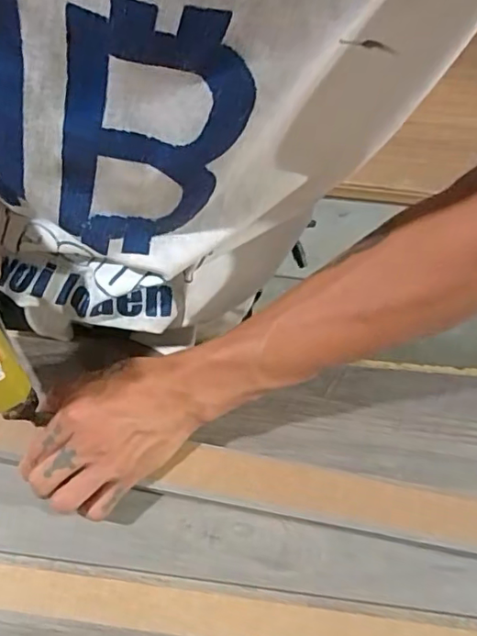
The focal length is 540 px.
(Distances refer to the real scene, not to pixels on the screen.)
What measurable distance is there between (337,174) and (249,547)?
25.7 cm

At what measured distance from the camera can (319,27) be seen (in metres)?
0.217

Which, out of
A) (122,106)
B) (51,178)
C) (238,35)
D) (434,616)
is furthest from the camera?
(434,616)

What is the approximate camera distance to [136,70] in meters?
0.229

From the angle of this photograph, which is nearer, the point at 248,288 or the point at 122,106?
the point at 122,106

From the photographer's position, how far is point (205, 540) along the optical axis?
387mm

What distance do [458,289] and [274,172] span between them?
12.7 cm

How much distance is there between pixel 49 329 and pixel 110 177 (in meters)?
0.189

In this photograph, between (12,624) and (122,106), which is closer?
(122,106)

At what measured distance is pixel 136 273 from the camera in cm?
36.5

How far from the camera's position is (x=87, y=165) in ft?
0.917

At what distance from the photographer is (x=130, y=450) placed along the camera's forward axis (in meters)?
0.352

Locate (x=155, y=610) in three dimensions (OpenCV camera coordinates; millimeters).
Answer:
(-57, 192, 341)

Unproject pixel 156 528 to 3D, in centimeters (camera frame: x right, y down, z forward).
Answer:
(-6.3, 15.4, 38.4)

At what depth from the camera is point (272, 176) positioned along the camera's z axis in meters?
0.316

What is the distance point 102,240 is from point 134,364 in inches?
3.69

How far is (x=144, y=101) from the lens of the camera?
9.65 inches

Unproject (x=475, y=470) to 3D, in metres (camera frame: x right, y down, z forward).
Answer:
(0.170, 0.116, 0.444)

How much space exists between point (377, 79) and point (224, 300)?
0.200 metres

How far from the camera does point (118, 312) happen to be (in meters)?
0.392

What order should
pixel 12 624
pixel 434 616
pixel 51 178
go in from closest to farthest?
pixel 51 178 → pixel 12 624 → pixel 434 616

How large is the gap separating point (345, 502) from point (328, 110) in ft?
0.872

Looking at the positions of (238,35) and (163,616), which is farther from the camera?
(163,616)
